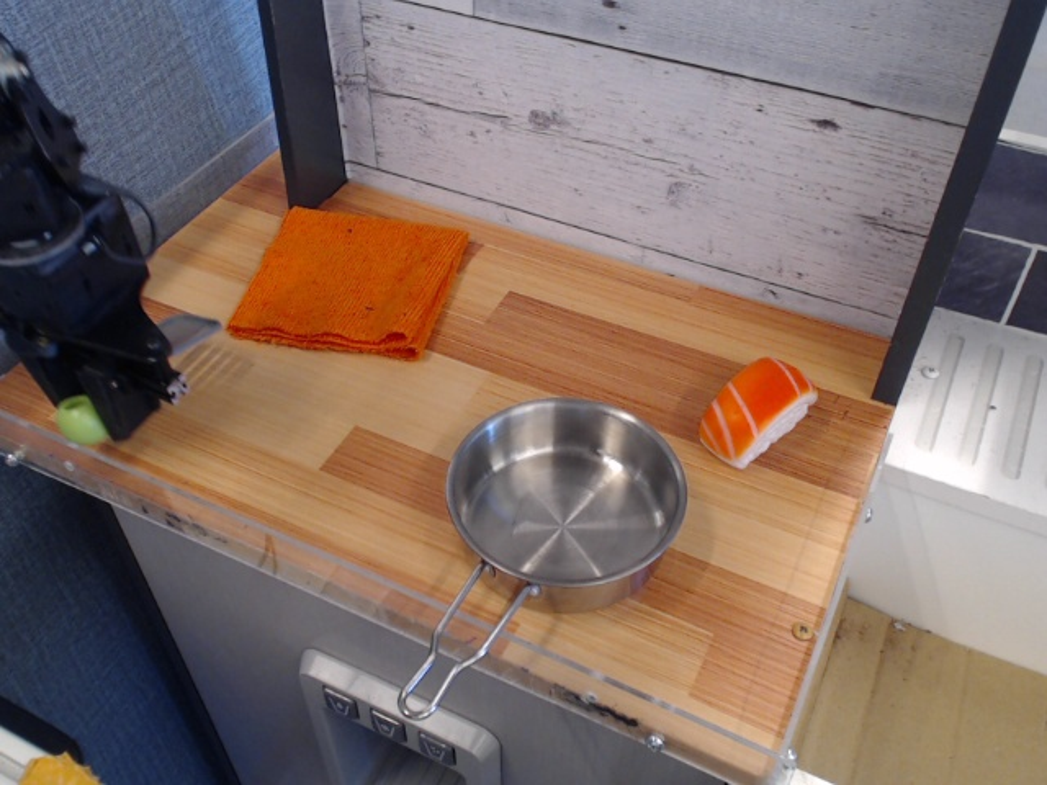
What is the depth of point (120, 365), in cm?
40.6
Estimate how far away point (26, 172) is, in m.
0.34
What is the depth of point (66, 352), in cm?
42.4
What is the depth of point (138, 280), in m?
0.42
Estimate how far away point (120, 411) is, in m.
0.42
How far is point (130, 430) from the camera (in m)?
0.43
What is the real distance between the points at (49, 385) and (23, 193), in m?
0.11
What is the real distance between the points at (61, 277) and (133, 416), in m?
0.08
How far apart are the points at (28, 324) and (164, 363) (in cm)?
7.0
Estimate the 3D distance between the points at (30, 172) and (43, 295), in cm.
5.4
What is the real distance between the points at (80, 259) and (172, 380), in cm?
5.8
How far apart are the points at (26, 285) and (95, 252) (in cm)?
2.8
